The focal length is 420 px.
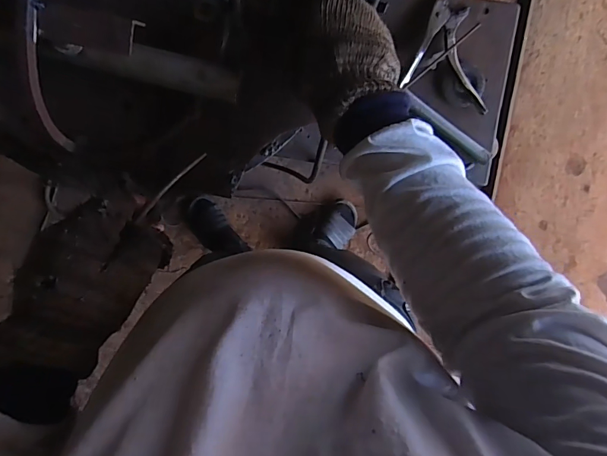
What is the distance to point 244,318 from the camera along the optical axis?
277mm

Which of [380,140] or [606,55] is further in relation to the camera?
[606,55]

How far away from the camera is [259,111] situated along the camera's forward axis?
0.421 m

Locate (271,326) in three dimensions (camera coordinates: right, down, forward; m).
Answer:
(-0.021, 0.064, 0.278)

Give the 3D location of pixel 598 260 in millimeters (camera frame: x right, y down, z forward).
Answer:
(1018, 108, 1425)

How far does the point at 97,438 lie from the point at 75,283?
0.131 metres

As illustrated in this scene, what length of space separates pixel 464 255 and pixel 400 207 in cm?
5.8

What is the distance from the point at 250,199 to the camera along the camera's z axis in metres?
1.287

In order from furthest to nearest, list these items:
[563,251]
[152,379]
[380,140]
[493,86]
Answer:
[563,251] → [493,86] → [380,140] → [152,379]

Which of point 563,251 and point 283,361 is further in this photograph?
point 563,251

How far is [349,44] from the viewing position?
32.7cm

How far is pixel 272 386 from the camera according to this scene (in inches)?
9.66

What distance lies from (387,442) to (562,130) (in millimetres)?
1458

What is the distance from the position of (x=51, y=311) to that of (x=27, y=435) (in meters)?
0.082

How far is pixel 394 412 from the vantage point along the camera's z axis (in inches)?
8.37

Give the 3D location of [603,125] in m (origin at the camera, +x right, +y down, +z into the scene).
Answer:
(0.996, -0.342, 1.344)

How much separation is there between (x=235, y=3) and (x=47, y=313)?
0.303 meters

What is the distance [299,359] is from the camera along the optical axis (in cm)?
26.3

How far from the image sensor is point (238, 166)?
0.428 meters

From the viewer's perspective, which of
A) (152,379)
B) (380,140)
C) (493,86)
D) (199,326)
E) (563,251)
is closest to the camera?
(152,379)

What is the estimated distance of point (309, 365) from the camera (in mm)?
263

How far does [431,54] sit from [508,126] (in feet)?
2.266

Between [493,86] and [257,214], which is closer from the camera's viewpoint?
[493,86]
